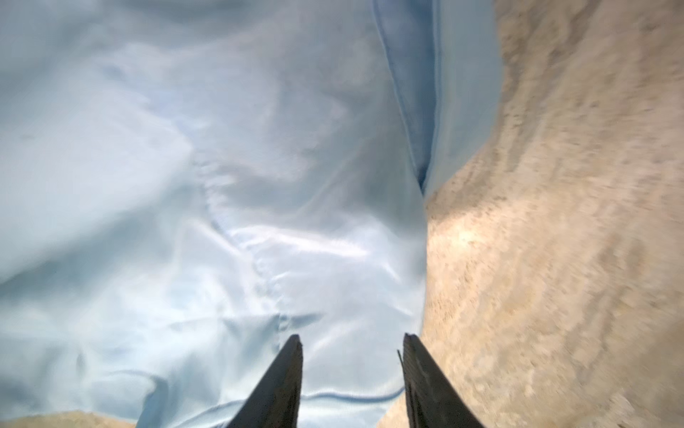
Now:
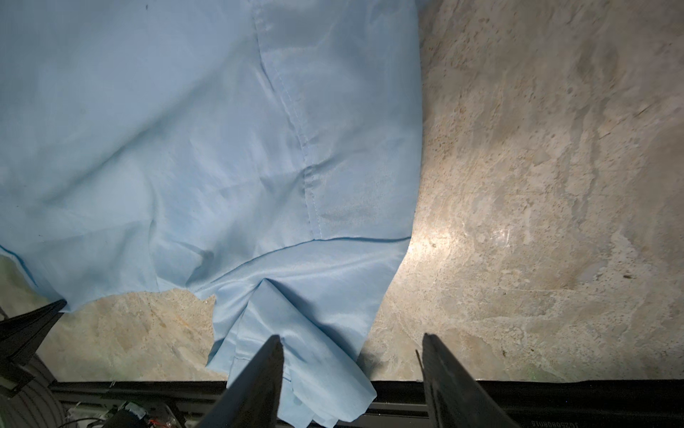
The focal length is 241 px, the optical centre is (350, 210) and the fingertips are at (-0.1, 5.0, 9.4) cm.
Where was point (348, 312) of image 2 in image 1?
out of view
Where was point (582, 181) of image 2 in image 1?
[590, 351]
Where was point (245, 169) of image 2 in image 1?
[201, 306]
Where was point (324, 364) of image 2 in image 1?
out of view
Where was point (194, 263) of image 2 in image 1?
[145, 389]
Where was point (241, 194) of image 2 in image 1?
[198, 329]
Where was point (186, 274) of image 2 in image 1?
[136, 403]
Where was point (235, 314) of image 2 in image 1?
out of view
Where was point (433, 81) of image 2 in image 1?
[435, 249]
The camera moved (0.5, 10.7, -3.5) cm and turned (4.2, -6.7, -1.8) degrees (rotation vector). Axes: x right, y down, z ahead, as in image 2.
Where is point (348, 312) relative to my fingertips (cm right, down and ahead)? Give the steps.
Same point in image 1: out of view, so can't triangulate
Estimated depth ≈ 22.8 cm
Right of the camera ≈ -0.1 cm
Down from the camera ≈ 9.1 cm
Offset = (right, down, depth) - fingertips = (-0.1, 9.1, 22.8) - (-0.1, 5.0, 9.4) = (0.0, 4.1, 13.4) cm
If I closed now, would that point be between the fingertips? no
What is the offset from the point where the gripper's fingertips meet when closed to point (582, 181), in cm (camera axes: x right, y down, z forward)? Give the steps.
Same point in image 1: (590, 351)
Lens distortion: small
Without the rotation = (590, 351) rotated by (-4.2, 6.7, 1.8) degrees = (664, 409)
Parallax in y = 409 - 181 = 228 px
Pixels from centre = 409 - 210 = 199 px
Depth = (focal length × move down - pixels from centre × move ahead) / parallax = (241 × 10.7 - 199 × (-3.5)) / 228 = (2578.7 - (-696.5)) / 228 = 3275.2 / 228 = 14.4 cm
Right of the camera = (x - centre x) × depth / focal length = (582 - 350) × 14.4 / 241 = 13.9 cm
Down from the camera = (y - centre y) × depth / focal length = (181 - 210) × 14.4 / 241 = -1.7 cm
Offset = (right, down, depth) - fingertips = (13.9, -1.7, 14.4) - (-0.1, 5.0, 9.4) = (14.0, -6.7, 5.0) cm
If I closed now, would that point be between the fingertips? no
